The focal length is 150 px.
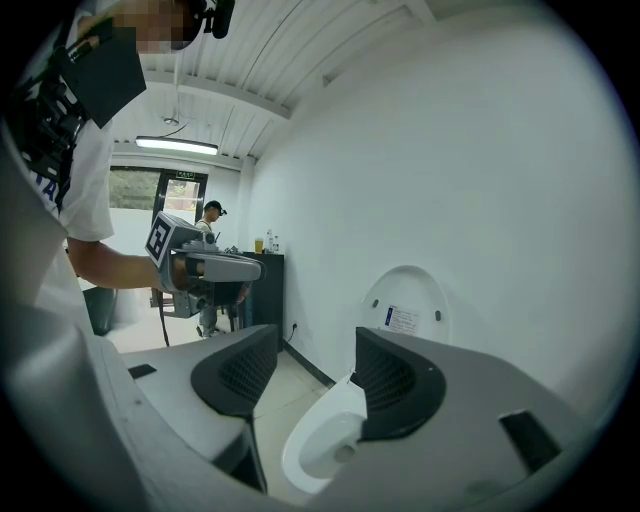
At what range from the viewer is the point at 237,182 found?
8.771ft

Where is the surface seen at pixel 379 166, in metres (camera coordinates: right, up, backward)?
(0.346, 0.480, -0.723)

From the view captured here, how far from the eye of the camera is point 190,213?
235.3 cm

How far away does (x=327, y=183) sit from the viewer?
1044mm

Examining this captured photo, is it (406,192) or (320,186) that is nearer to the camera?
(406,192)

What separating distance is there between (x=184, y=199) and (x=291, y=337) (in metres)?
3.054

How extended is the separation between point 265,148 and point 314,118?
152.3cm

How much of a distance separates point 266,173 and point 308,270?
166.7 centimetres

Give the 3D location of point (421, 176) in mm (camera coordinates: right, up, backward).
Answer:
(478, 353, -559)

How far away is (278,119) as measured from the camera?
1534 mm

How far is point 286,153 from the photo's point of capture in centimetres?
157.3

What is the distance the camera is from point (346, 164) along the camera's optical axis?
0.906m

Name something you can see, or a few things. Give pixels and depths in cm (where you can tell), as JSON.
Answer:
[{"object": "toilet lid", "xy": [405, 306], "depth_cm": 54.9}, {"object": "black cabinet", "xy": [269, 295], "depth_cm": 138.3}, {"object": "toilet bowl", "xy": [320, 440]}]

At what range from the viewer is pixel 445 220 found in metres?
0.496

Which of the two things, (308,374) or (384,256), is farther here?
(308,374)

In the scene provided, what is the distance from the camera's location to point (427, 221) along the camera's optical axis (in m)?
0.553

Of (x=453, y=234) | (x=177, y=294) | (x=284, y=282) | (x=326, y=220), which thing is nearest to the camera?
(x=177, y=294)

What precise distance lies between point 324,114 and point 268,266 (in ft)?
4.920
